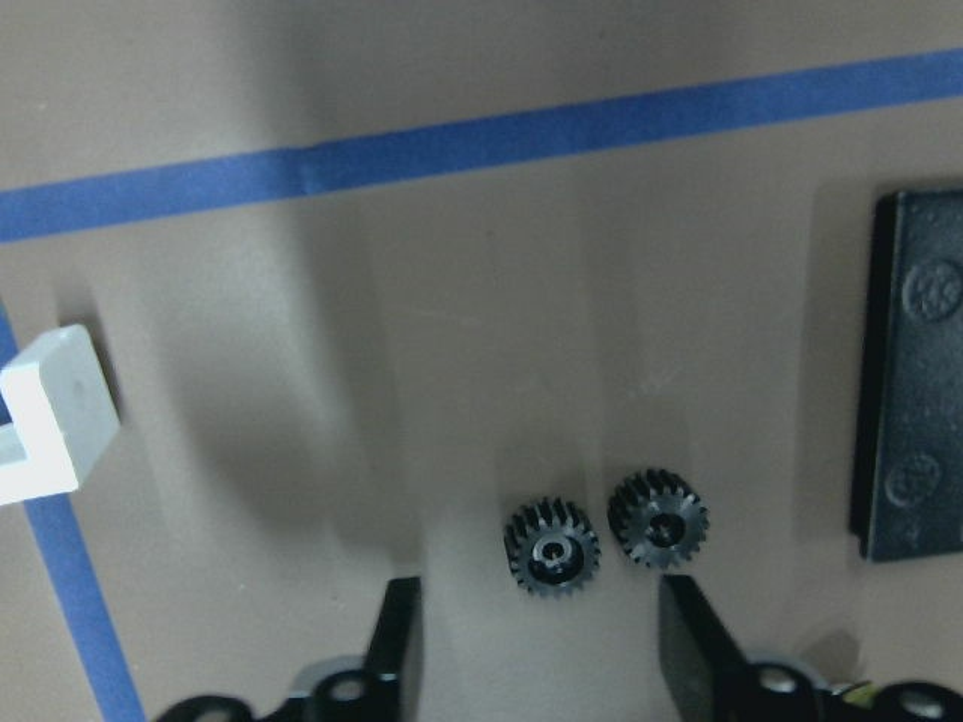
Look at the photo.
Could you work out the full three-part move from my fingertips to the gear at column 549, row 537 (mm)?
Right: 3 millimeters, up: 16 millimeters, forward: 5 millimeters

